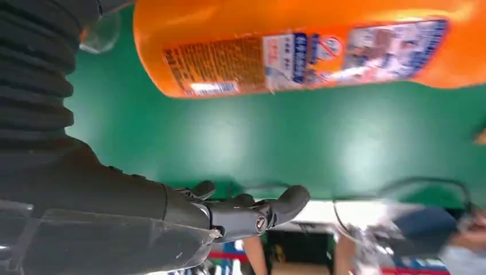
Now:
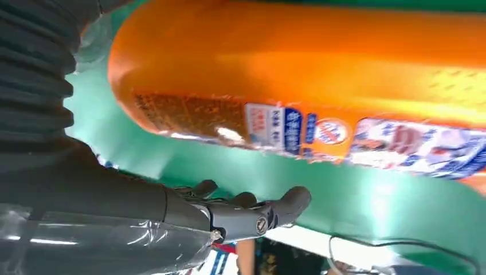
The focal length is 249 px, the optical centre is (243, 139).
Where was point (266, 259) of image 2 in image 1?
[274, 250]
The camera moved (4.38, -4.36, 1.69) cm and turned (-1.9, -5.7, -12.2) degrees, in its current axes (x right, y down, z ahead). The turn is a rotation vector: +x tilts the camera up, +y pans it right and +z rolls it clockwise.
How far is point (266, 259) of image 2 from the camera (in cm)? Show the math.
Same point in image 1: (274, 250)
Lens distortion: small
With the camera's turn undone = (274, 250) rotated by (1.9, 5.7, 12.2) degrees = (275, 248)
Parallax in y = 248 - 259 = -11 px
Pixels from centre = 248 - 139 = 109 px
Depth = (focal length × move down - pixels from centre × move ahead) / parallax = (249 × (-4.36) - 109 × 1.69) / (-11) = (-1085.64 - 184.21) / (-11) = -1269.85 / (-11) = 115.4 cm
